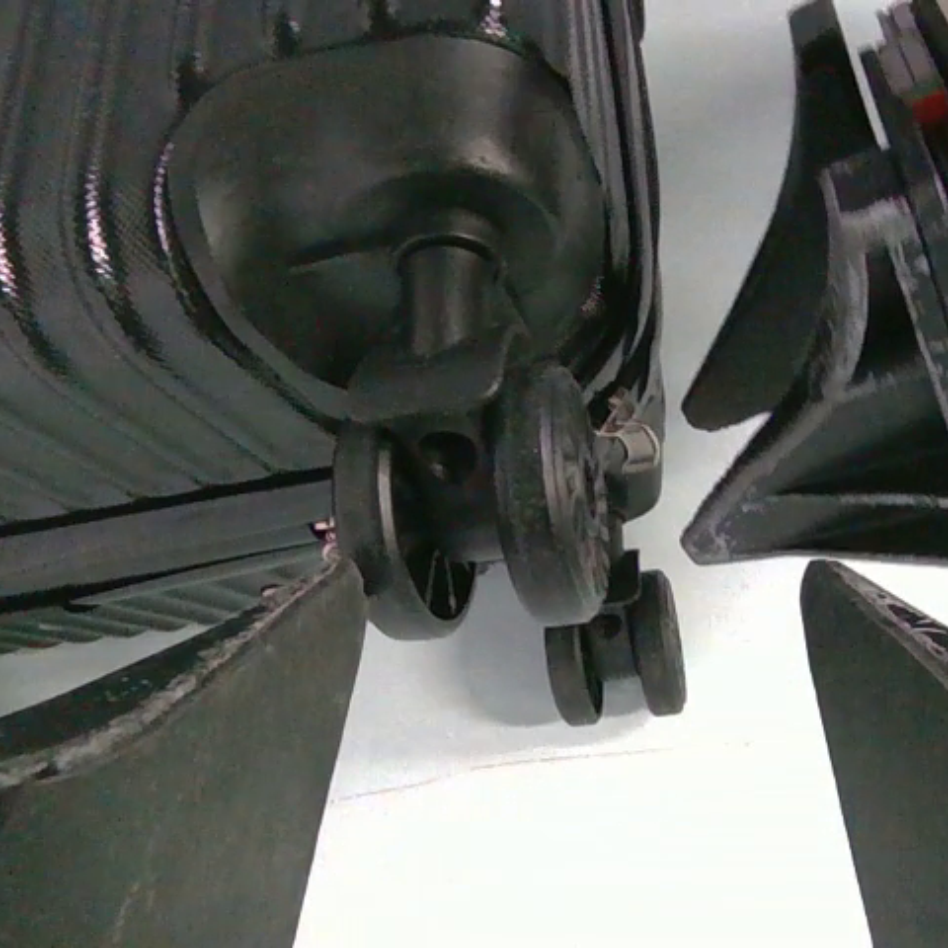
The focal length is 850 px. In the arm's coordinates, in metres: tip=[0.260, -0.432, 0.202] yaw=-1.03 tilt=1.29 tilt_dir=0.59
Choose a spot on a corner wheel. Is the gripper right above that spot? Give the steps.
Corner wheel: pixel (504, 504)
Going straight down, the gripper lands at: (574, 579)
Error right in the picture ≈ -0.011 m
Error up in the picture ≈ 0.011 m
Picture right, in the arm's axes = (cos(yaw), sin(yaw)) = (cos(-1.03), sin(-1.03)) = (0.515, -0.857)
Picture up, in the arm's axes = (-sin(yaw), cos(yaw)) = (0.857, 0.515)
Move = error right × picture right + error up × picture up = -0.011 × (0.515, -0.857) + 0.011 × (0.857, 0.515) = (0.004, 0.015) m
New position = tip + move = (0.260, -0.432) + (0.004, 0.015) = (0.264, -0.417) m
Distance to move = √(0.004² + 0.015²) = 0.016 m
Lined up (within 0.02 m)? 0.016 < 0.02, so yes
